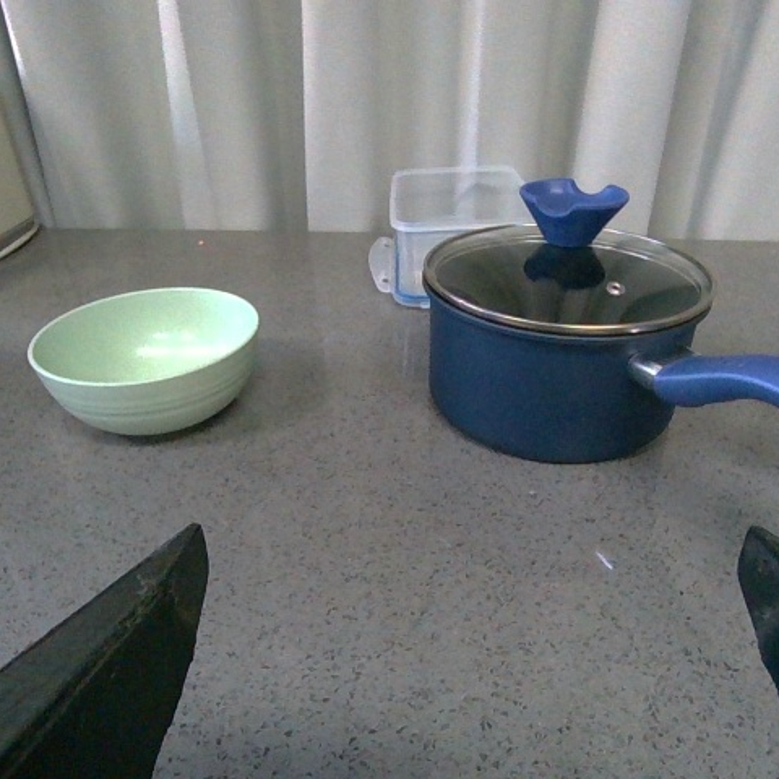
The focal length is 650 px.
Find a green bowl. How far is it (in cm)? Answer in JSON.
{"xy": [150, 361], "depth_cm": 45.2}
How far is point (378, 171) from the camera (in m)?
0.732
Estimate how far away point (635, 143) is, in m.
0.675
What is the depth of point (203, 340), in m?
0.458
